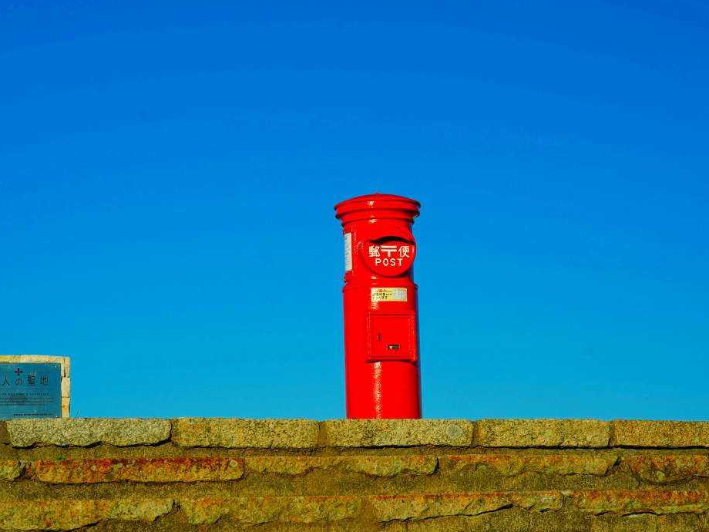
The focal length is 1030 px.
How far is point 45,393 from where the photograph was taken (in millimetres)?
12019

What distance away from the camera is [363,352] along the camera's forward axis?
27.4 feet

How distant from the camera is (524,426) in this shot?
20.0 ft

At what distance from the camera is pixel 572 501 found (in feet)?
19.4

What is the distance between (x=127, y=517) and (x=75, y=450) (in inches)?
19.4

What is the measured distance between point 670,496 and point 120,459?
3.18 metres

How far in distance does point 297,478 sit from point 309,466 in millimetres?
96

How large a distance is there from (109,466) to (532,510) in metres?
2.37

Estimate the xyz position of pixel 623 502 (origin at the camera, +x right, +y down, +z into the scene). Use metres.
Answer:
(1.57, 1.37, 5.98)

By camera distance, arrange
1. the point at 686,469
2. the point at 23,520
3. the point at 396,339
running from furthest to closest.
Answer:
the point at 396,339 → the point at 686,469 → the point at 23,520

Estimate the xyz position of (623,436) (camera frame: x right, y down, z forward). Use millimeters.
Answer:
(1626, 1029, 6231)

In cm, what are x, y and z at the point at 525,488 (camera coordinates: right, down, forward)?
(99, 130, 599)

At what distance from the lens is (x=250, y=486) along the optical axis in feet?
18.4

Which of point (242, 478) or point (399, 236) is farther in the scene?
point (399, 236)

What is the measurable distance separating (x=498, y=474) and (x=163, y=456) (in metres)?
1.92

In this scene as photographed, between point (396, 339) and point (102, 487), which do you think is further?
point (396, 339)

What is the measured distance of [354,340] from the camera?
8411 mm

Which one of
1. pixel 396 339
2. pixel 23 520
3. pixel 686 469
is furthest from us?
pixel 396 339

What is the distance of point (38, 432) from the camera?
5515 millimetres

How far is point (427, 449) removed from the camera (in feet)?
19.5

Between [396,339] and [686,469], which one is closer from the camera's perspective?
[686,469]

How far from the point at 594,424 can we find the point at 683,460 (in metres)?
0.60

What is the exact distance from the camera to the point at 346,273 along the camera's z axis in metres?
8.59
